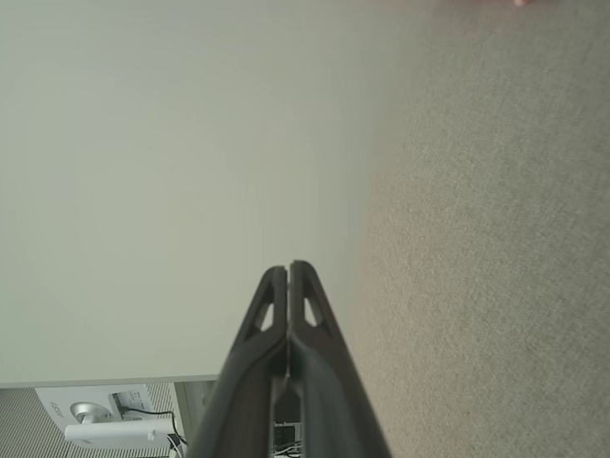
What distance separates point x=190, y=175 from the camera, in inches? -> The depth is 31 inches.
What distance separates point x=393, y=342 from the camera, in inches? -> Its depth is about 15 inches.
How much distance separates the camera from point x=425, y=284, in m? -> It's 0.31 metres away.
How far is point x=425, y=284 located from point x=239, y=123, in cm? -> Somewhere around 54 centimetres.
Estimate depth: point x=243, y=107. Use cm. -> Close to 73 centimetres.
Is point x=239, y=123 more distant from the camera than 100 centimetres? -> no
